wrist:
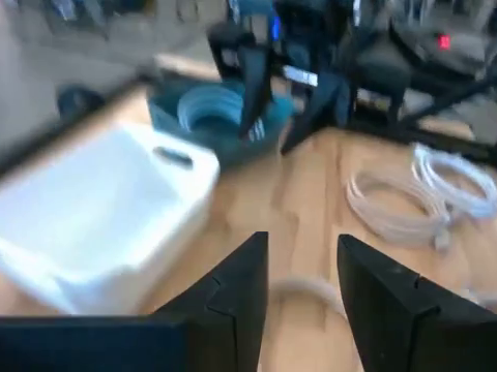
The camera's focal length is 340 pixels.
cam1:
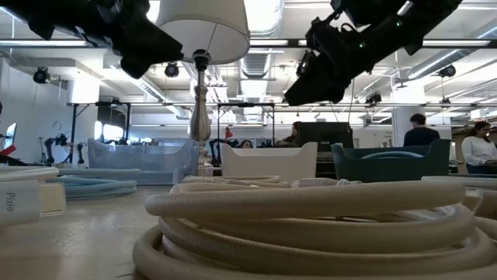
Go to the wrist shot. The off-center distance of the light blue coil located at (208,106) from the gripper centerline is 11 centimeters to the left.
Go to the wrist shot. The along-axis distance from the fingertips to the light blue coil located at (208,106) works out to 41 centimeters.
